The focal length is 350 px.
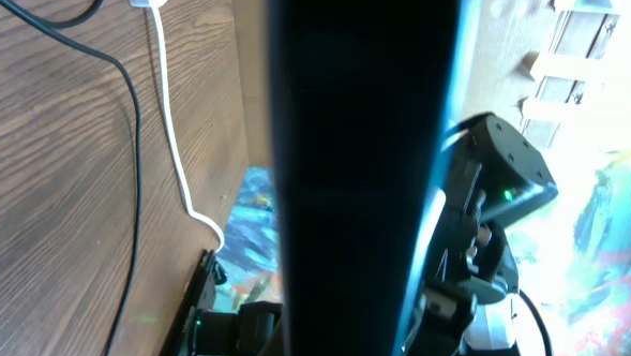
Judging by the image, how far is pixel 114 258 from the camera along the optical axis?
1.208 feet

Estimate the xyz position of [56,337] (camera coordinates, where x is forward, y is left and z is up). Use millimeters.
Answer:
(289, 218, -134)

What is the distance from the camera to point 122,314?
0.39m

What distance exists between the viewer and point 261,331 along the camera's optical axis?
1.589ft

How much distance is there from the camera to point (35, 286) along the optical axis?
268 millimetres

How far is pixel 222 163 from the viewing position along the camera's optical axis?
2.433 ft

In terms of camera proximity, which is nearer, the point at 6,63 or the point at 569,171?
the point at 6,63

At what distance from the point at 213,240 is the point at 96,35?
447 millimetres

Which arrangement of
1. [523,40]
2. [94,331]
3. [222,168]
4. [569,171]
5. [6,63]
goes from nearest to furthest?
1. [6,63]
2. [94,331]
3. [222,168]
4. [523,40]
5. [569,171]

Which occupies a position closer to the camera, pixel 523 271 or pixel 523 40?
pixel 523 40

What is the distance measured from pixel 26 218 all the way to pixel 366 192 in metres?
0.31

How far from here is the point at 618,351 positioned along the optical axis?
1.44 m

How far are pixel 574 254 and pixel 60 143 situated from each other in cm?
145.3

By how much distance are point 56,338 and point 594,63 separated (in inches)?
44.19

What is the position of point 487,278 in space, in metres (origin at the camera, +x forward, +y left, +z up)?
(0.264, -0.133, -0.077)

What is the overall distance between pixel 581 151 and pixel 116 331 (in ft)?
3.80

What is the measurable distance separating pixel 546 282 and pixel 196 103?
4.423 ft

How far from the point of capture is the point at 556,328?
1392 millimetres

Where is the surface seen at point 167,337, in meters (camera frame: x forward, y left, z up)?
(0.497, 0.214, -0.230)

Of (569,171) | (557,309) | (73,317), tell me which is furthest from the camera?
(557,309)

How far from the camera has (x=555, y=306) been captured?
1320 mm

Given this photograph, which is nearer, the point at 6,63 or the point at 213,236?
the point at 6,63

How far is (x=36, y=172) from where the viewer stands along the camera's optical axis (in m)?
0.27
